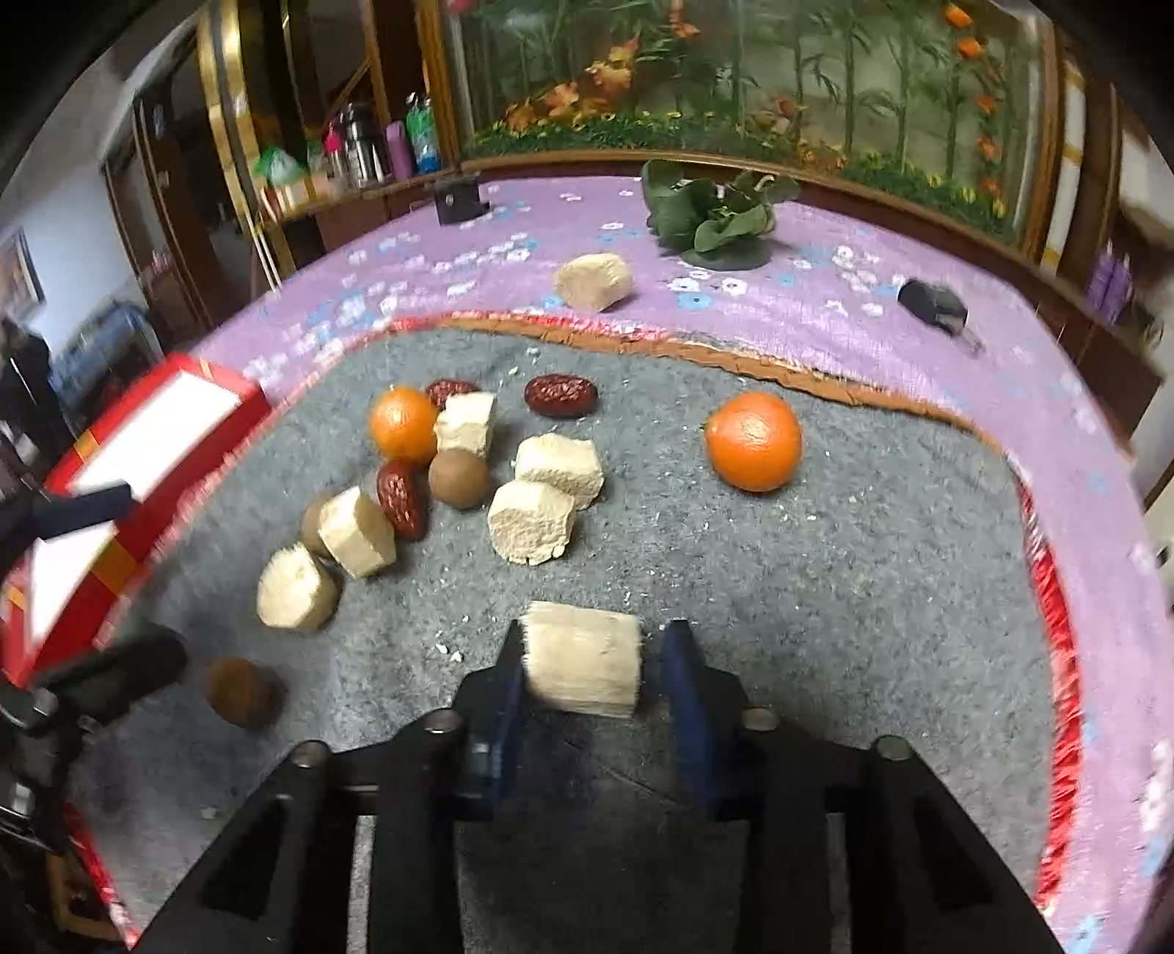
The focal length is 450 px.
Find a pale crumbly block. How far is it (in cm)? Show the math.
Pixel: (580, 660)
Endpoints: (525, 652), (640, 668)
Apparent span = √((640 - 525)² + (668 - 652)²) = 116 px
Physical span ≈ 2.7 cm
Distance = focal length × physical span / apparent span = 450 × 2.7 / 116 = 10.5 cm
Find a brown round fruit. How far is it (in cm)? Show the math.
Pixel: (458, 475)
Endpoints: (447, 503), (472, 453)
Apparent span = √((472 - 447)² + (503 - 453)²) = 56 px
Physical span ≈ 1.9 cm
Distance = focal length × physical span / apparent span = 450 × 1.9 / 56 = 15.3 cm
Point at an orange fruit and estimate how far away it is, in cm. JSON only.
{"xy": [752, 435], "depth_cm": 13.9}
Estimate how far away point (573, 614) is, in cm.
11.0
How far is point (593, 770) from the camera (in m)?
0.105
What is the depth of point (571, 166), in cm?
101.6
